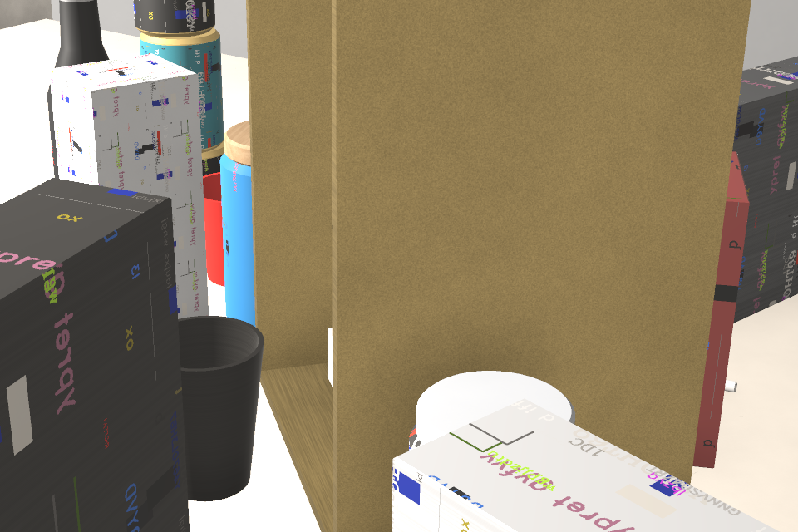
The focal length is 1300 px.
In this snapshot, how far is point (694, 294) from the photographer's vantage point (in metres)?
0.697

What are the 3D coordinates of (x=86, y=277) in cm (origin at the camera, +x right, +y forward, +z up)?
(-13.0, 54.2, -0.5)

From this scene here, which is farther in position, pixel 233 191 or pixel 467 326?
pixel 233 191

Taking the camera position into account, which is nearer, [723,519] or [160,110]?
[723,519]

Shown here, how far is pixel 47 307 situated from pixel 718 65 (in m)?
0.344

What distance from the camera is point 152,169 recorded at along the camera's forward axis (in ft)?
2.899

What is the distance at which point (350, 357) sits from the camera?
25.65 inches

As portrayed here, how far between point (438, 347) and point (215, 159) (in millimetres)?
622

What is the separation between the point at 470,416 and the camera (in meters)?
0.612

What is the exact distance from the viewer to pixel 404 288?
2.116 ft

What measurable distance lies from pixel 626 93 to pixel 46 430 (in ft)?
1.032

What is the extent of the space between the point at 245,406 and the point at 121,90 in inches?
9.50

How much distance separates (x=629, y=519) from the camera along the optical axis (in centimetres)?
39.1

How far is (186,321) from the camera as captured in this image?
2.539 feet

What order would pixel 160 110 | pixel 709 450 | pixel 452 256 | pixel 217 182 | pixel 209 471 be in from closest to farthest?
1. pixel 452 256
2. pixel 209 471
3. pixel 709 450
4. pixel 160 110
5. pixel 217 182

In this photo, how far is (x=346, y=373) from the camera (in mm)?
654

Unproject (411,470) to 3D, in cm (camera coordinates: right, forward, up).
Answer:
(0.4, 41.5, -6.5)
